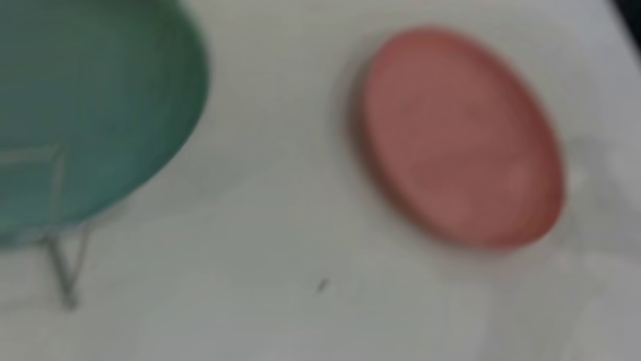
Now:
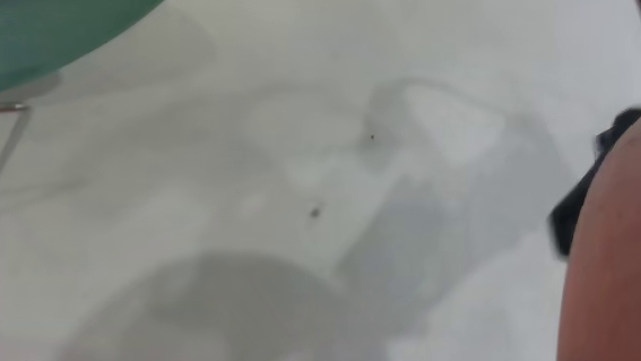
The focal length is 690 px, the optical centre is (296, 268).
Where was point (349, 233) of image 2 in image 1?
out of view
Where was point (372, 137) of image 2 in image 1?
[333, 298]
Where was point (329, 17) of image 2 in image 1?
[297, 224]
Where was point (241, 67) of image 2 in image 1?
[235, 262]
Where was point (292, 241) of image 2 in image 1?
out of view
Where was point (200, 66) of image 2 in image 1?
[208, 265]
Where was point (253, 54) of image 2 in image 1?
[244, 253]
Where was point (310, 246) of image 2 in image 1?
out of view
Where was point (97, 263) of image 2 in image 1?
out of view
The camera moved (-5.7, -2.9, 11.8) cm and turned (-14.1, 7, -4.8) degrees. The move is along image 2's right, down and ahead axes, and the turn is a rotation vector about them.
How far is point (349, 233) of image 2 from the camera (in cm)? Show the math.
Same point in image 1: out of view, so can't triangulate
Depth by eye ≈ 27.4 cm
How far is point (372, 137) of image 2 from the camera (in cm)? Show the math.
Same point in image 1: (333, 298)
Lens distortion: small
With the camera's turn undone = (333, 298) rotated by (14.1, -7, 4.8) degrees = (253, 126)
Disparity in x = 253 - 372 = -119 px
Pixels from centre = 253 - 296 = -43 px
Depth = (focal length · move right - pixels from centre · move ahead) / disparity = (690 · (-5.7) - (-43) · 11.8) / (-119) = (-3933 - (-507.4)) / (-119) = -3425.6 / (-119) = 28.8 cm
